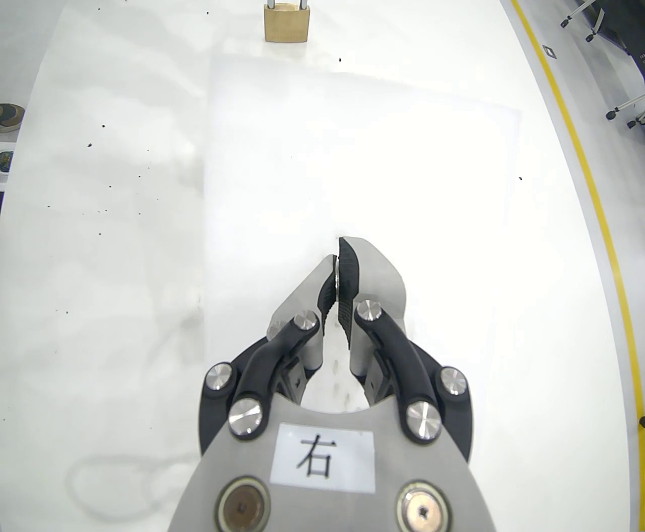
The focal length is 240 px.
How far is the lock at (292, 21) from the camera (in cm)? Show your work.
Real span ~ 4.5 cm
Edges: (264, 21), (309, 21)
Span in the image = 309 - 264 = 45 px
Depth = focal length * real span / span in the image = 240 * 4.5 / 45 = 24.0 cm
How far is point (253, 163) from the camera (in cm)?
21.3
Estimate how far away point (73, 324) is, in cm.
16.0
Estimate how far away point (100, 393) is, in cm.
15.4
